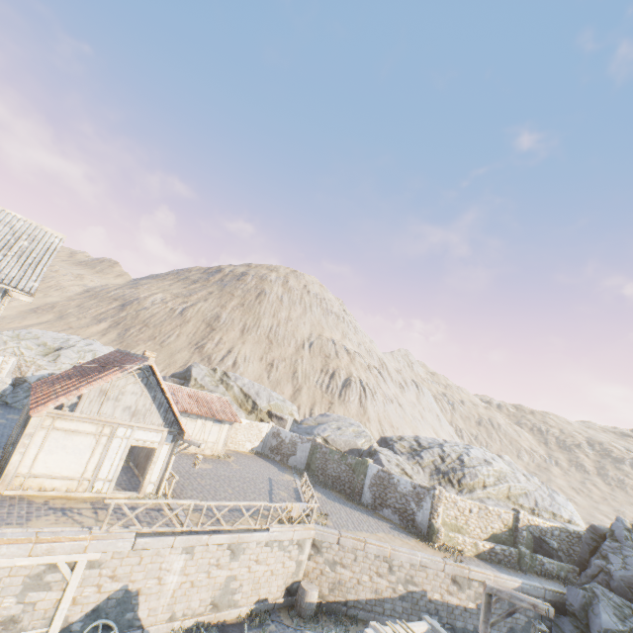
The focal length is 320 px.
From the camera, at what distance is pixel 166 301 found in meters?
76.7

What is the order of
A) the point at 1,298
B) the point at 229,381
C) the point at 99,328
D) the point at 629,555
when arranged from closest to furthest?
the point at 1,298
the point at 629,555
the point at 229,381
the point at 99,328

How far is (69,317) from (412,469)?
240ft

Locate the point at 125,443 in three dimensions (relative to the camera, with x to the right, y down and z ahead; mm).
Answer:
(-8551, 5678, 14141)

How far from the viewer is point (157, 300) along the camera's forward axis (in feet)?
251

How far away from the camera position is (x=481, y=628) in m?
7.85

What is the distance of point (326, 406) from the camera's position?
5641 cm

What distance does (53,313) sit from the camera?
67938 millimetres

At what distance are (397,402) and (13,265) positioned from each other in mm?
69520

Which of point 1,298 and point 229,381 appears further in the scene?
point 229,381

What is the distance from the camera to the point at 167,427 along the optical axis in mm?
15234

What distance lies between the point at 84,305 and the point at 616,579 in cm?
9146

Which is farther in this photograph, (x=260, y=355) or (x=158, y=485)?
(x=260, y=355)

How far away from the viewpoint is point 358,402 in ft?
197

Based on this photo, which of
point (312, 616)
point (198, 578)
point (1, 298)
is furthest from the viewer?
point (312, 616)

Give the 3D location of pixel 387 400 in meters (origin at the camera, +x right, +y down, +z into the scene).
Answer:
(14.97, 17.69, 67.00)

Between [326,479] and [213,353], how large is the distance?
129ft

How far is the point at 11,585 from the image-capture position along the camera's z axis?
359 inches

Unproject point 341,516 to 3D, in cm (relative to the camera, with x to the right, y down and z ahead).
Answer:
(160, 1268, 2003)

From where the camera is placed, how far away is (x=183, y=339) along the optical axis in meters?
63.5

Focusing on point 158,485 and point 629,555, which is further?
point 629,555

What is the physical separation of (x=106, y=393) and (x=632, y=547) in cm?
2892

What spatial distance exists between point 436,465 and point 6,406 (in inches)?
1380
